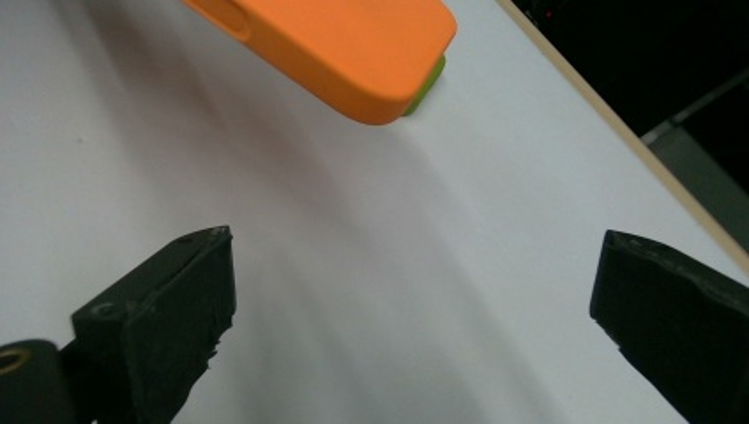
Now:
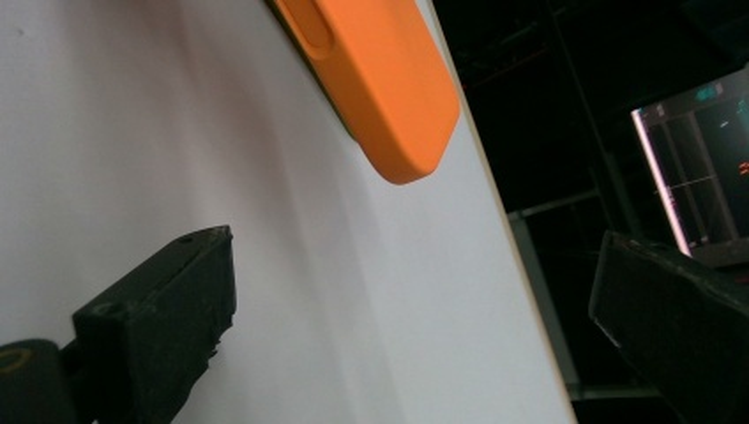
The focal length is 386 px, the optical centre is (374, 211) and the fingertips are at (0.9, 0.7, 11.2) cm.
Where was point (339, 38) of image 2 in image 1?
[249, 10]
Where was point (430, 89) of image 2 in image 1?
[397, 17]
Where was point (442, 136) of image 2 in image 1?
[426, 56]
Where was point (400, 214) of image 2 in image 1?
[461, 157]
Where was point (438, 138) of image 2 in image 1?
[420, 60]
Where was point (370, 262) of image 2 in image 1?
[443, 219]
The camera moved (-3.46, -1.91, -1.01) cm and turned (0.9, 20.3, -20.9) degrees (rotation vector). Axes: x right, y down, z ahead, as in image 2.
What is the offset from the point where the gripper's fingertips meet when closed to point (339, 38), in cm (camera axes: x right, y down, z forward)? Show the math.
Same point in image 1: (249, 10)
Lens distortion: small
Corrected for the turn = (249, 10) rotated by (-0.9, -20.3, 20.9) degrees = (177, -77)
Parallax in x = 177 - 339 = -162 px
Pixels from centre = 177 - 374 = -197 px
Depth = (focal length × move right - pixels from centre × move ahead) / parallax = (386 × (-3.46) - (-197) × (-1.01)) / (-162) = (-1335.56 - 198.97) / (-162) = -1534.53 / (-162) = 9.5 cm
Right of the camera = (x - centre x) × depth / focal length = (339 - 374) × 9.5 / 386 = -0.9 cm
Down from the camera = (y - centre y) × depth / focal length = (38 - 211) × 9.5 / 386 = -4.3 cm
Offset = (right, down, depth) - fingertips = (-0.9, -4.3, 9.5) - (0.9, 0.7, 11.2) = (-1.8, -5.0, -1.7) cm
Between the fingers? no
